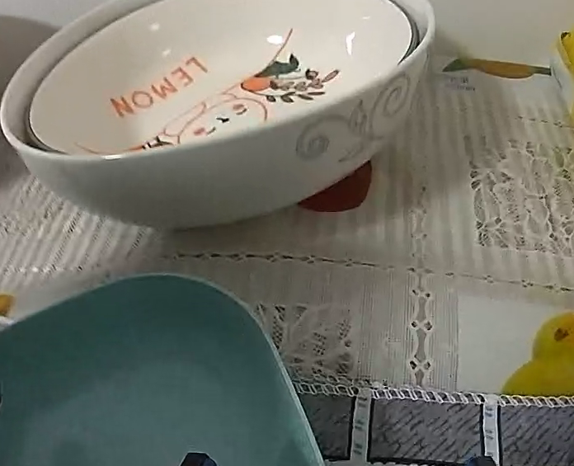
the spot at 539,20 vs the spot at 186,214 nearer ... spot at 186,214
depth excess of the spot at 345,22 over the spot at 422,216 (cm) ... 4.6
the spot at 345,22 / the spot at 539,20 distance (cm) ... 13.3
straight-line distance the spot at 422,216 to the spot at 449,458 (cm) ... 10.7
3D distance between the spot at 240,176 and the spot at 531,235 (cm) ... 12.4
